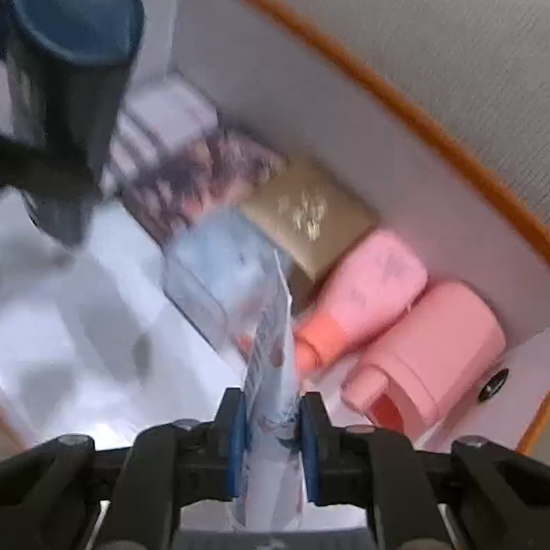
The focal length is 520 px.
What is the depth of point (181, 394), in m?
0.223
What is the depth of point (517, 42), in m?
0.163
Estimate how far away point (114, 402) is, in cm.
21.9
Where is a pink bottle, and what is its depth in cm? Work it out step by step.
Position in the image: (420, 369)
Opposite edges: (391, 329), (461, 399)
Apparent size = √((461 − 391)² + (399 − 329)²) = 99 px
Real size ≈ 4.2 cm
Distance from the camera = focal length × real size ÷ apparent size = 520 × 4.2 ÷ 99 = 22.1 cm
